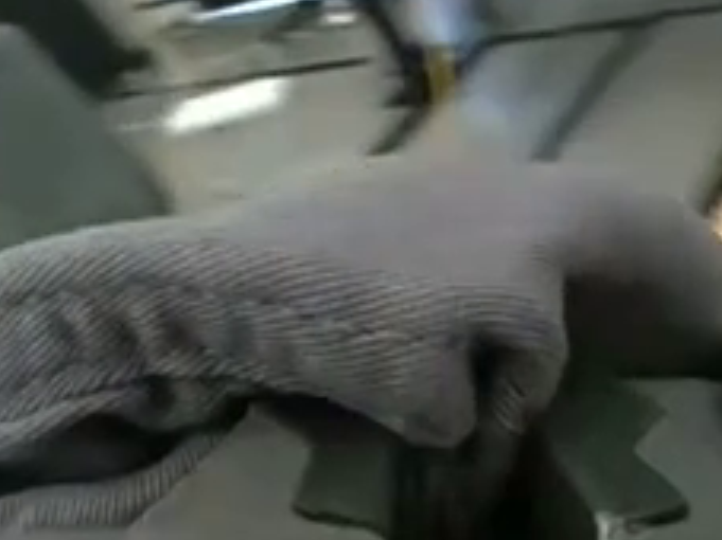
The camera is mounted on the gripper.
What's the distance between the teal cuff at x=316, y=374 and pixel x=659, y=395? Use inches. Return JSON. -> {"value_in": null}
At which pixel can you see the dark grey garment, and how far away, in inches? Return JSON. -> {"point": [265, 322], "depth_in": 3.5}
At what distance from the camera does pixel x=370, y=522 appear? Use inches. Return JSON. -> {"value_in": 2.4}
